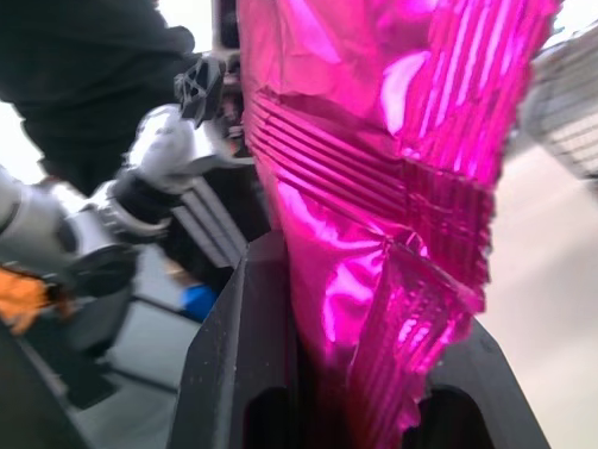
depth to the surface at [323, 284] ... 6.4cm
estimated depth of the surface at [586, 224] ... 35.0cm
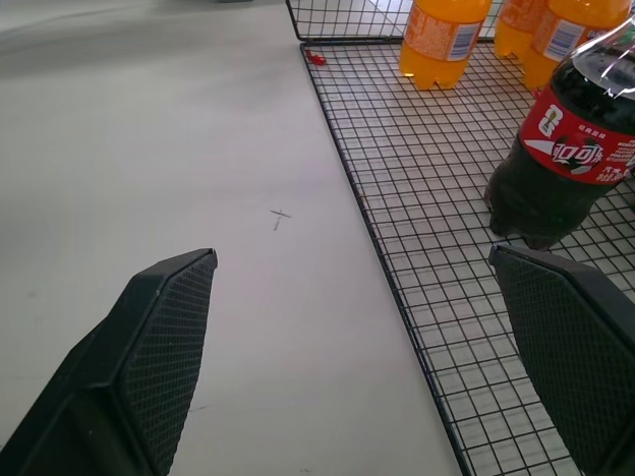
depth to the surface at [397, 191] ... 29.0cm
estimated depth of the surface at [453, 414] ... 19.7cm
